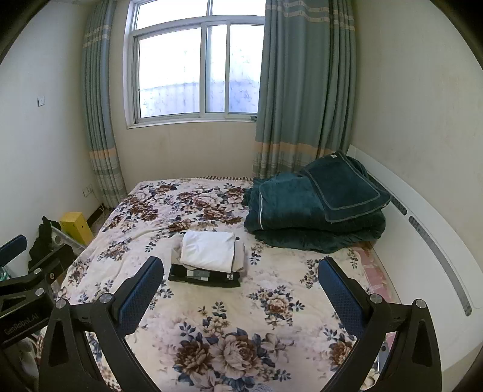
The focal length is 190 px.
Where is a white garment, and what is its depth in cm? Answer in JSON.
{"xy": [210, 251], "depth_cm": 73.8}
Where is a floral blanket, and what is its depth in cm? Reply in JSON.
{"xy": [274, 332], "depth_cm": 60.5}
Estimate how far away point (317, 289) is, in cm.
75.8
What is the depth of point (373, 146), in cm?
110.5
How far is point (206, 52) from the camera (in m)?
1.330
